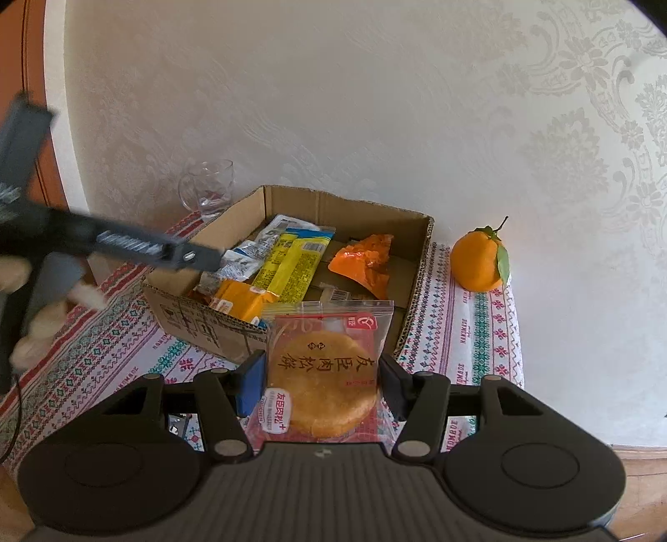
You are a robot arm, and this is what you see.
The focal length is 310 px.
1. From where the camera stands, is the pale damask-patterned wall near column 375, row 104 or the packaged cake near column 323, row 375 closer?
the packaged cake
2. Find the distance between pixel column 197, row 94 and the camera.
44.5 cm
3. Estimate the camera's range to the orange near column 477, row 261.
35.6 cm
